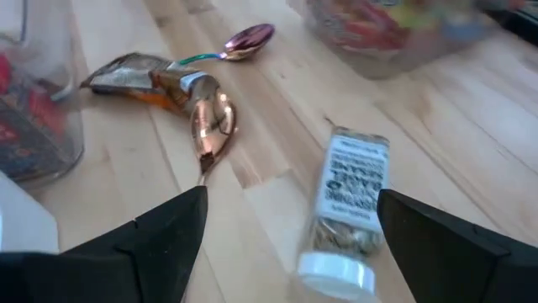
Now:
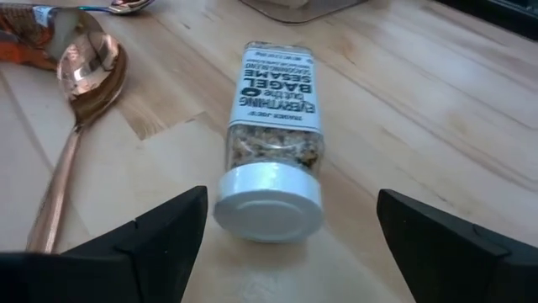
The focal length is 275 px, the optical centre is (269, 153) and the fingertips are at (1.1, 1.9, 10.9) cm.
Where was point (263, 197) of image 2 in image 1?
[333, 280]
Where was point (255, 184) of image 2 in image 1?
[330, 272]
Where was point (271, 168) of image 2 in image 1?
[341, 260]
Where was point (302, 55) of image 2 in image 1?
[379, 147]
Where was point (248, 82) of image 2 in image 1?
[332, 175]
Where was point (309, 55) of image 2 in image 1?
[385, 148]
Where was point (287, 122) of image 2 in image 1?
[359, 219]
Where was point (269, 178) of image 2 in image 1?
[339, 269]
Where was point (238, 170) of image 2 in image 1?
[318, 256]
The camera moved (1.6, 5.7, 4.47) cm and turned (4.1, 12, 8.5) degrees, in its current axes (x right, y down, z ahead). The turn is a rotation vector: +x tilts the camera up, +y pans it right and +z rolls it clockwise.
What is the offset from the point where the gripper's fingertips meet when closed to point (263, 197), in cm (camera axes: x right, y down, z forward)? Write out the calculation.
In image 1: (333, 280)
Lens distortion: small
Without the rotation = (333, 280) rotated by (-4.1, -12, -8.5) degrees = (295, 293)
Parallax in y = 293 - 197 = 96 px
Pixels from centre = 293 - 153 = 140 px
Depth = (focal length · move down - pixels from centre · move ahead) / parallax = (275 · 5.7 - 140 · 4.47) / 96 = (1567.5 - 625.8) / 96 = 941.7 / 96 = 9.8 cm
Right of the camera = (x - centre x) · depth / focal length = (263 - 269) · 9.8 / 275 = -0.2 cm
Down from the camera = (y - centre y) · depth / focal length = (197 - 153) · 9.8 / 275 = 1.6 cm
From the fingertips = (right, down, depth) - fingertips = (-0.2, 1.6, 9.8) - (1.1, 1.9, 10.9) = (-1.3, -0.3, -1.1) cm
Is that point where the fingertips would close? yes
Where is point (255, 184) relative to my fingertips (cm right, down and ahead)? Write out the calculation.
In image 1: (330, 272)
Lens distortion: small
Without the rotation = (330, 272) rotated by (-4.1, -12, -8.5) degrees = (291, 286)
Parallax in y = 286 - 184 = 102 px
Pixels from centre = 286 - 153 = 133 px
Depth = (focal length · move down - pixels from centre · move ahead) / parallax = (275 · 5.7 - 133 · 4.47) / 102 = (1567.5 - 594.51) / 102 = 972.99 / 102 = 9.5 cm
Right of the camera = (x - centre x) · depth / focal length = (255 - 269) · 9.5 / 275 = -0.5 cm
Down from the camera = (y - centre y) · depth / focal length = (184 - 153) · 9.5 / 275 = 1.1 cm
From the fingertips = (right, down, depth) - fingertips = (-0.5, 1.1, 9.5) - (1.1, 1.9, 10.9) = (-1.6, -0.8, -1.4) cm
Is that point where the fingertips would close? maybe
